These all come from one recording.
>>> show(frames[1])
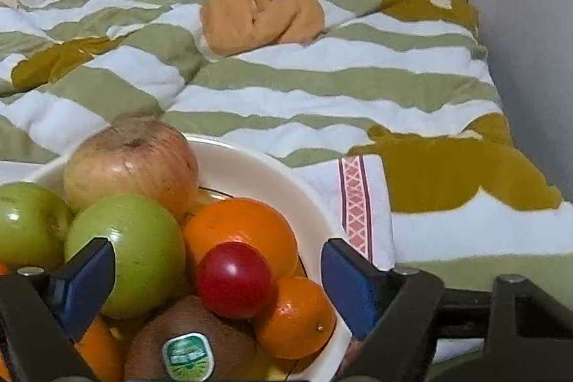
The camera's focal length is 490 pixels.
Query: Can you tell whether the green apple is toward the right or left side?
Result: Left.
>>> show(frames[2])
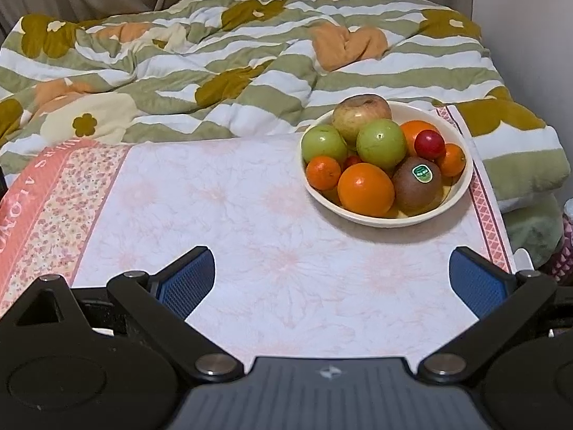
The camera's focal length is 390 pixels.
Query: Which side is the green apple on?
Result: Right.
